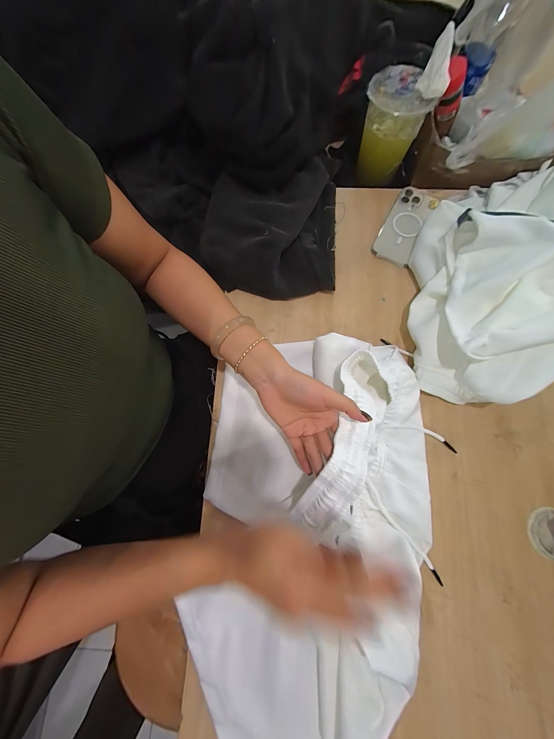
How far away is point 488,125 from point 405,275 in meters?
0.255

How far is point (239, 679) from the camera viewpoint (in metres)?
0.315

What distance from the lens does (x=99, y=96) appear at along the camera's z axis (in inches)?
15.91

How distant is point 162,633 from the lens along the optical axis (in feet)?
1.484

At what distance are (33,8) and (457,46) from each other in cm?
68.9

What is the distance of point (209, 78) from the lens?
34.6 cm

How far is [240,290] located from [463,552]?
0.521m

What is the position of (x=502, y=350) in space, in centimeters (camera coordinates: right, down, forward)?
(29.2, -2.5, 32.1)

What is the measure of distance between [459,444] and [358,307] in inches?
10.47

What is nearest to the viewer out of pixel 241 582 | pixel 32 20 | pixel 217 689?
pixel 241 582

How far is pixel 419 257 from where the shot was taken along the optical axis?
42.5cm

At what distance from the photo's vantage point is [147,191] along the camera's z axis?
448 millimetres

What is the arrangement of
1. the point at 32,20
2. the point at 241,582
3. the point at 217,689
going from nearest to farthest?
1. the point at 241,582
2. the point at 217,689
3. the point at 32,20

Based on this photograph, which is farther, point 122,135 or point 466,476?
point 122,135

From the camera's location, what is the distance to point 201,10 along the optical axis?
318mm

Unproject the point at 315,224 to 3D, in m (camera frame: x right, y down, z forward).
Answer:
(0.072, -0.272, 0.464)

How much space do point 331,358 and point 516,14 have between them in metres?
0.693

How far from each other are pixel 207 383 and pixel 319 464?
0.780 ft

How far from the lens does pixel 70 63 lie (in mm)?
376

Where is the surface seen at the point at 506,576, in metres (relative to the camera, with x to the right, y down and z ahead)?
(0.310, 0.280, 0.336)

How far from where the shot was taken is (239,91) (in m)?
0.337
